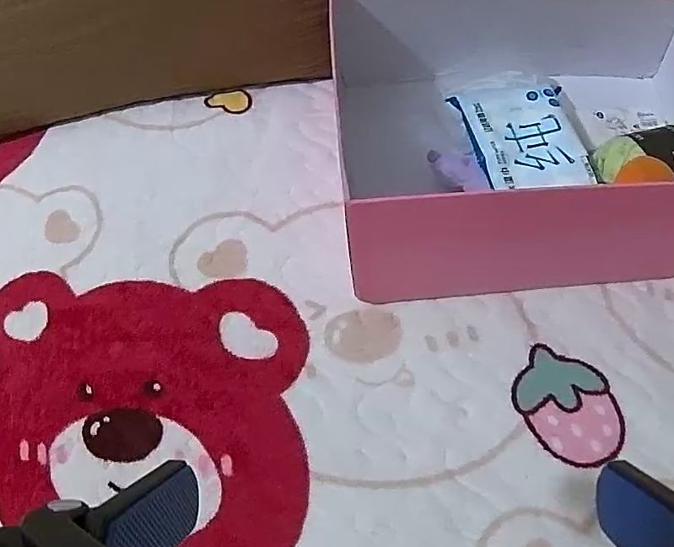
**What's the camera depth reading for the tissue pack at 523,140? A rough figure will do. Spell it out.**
thirty-eight centimetres

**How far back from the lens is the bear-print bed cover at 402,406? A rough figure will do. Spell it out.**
thirty-six centimetres

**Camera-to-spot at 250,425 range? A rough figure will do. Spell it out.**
thirty-six centimetres

